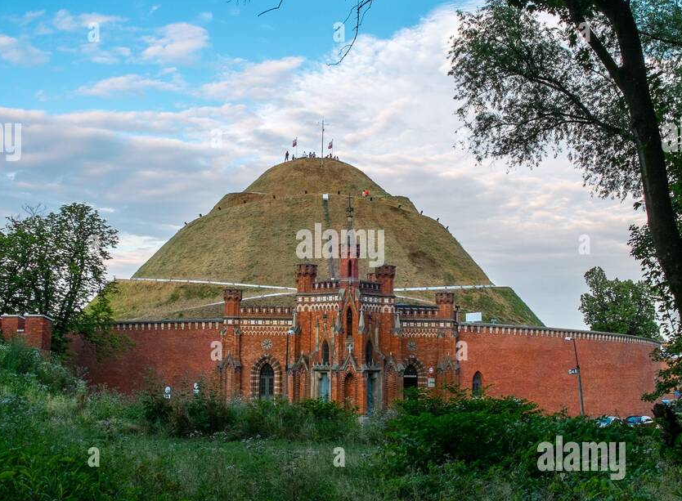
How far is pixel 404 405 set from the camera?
54.1 feet

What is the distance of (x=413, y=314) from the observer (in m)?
45.1

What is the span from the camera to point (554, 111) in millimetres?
14087

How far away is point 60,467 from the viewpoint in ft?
24.7

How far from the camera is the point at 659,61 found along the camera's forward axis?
667 inches

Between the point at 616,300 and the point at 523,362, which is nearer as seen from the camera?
the point at 523,362

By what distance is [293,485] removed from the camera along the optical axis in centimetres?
943

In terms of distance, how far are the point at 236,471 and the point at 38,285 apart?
31.8 meters

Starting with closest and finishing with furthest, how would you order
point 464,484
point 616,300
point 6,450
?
1. point 6,450
2. point 464,484
3. point 616,300

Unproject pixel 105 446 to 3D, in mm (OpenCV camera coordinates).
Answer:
(-3431, 2858, 10778)

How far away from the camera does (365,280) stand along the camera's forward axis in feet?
143

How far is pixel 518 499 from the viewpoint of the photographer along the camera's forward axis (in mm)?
8415

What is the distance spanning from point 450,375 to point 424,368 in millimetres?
1614

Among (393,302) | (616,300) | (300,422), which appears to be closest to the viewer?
(300,422)

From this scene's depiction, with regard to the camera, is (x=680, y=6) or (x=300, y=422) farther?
(x=300, y=422)

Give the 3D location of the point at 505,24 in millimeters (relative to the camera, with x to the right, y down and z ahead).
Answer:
(3171, -4346, 14626)

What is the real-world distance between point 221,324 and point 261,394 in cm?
497

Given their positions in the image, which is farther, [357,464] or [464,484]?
[357,464]

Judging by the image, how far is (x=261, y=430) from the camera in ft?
68.6

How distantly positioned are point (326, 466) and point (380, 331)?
31591mm

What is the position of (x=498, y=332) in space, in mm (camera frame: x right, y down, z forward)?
(10101, 5266, 47885)

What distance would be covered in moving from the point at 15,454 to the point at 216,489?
234 cm

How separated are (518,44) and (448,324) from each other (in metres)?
32.3
